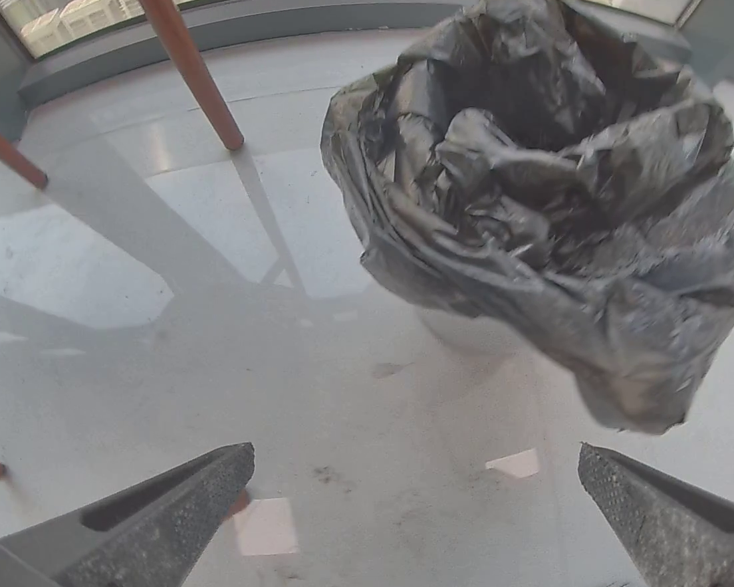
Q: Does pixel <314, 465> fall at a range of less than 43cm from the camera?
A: yes
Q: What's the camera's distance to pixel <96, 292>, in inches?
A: ~14.9in
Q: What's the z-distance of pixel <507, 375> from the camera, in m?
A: ~0.354m
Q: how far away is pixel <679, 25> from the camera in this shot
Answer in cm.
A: ~47.9cm
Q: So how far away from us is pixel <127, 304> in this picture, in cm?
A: ~37.5cm
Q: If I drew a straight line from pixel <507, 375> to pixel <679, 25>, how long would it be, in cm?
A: ~93.7cm
